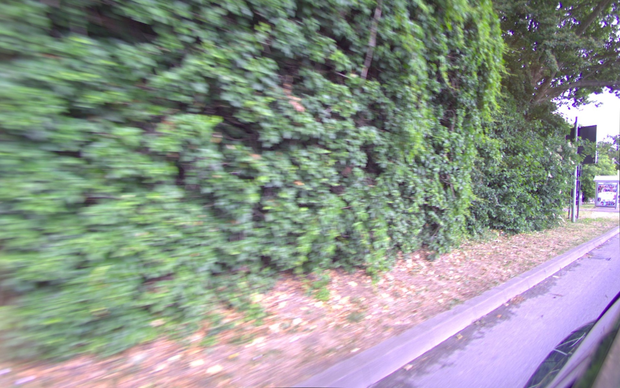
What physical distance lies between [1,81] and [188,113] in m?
1.29

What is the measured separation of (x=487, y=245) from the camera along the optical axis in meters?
7.36

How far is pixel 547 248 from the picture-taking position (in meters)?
7.28

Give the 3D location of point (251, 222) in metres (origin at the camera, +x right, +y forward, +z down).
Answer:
(-0.53, 3.11, 0.30)

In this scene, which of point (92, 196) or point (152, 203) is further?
point (152, 203)

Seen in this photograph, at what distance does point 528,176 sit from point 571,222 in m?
6.43

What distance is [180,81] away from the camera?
2296 mm

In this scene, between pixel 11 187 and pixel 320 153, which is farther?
pixel 320 153

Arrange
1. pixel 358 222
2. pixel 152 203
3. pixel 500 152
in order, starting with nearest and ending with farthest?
1. pixel 152 203
2. pixel 358 222
3. pixel 500 152

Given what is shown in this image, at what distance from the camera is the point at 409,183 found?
16.4 ft

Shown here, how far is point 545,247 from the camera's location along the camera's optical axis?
7.29 m

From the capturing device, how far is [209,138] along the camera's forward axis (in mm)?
2858

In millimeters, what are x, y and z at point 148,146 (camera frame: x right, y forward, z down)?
(-1089, 2215, -287)

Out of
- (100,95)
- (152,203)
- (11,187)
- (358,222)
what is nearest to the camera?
(11,187)

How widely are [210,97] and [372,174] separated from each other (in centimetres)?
242

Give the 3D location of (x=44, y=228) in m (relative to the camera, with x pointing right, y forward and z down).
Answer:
(-1.60, 1.96, 0.22)

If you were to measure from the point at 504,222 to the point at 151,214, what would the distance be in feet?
30.9

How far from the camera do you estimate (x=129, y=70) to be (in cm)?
207

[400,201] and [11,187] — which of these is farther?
[400,201]

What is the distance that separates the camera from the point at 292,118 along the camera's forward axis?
298 centimetres

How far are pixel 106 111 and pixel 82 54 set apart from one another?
417 millimetres

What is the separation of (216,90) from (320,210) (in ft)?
5.28

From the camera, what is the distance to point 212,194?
276 cm
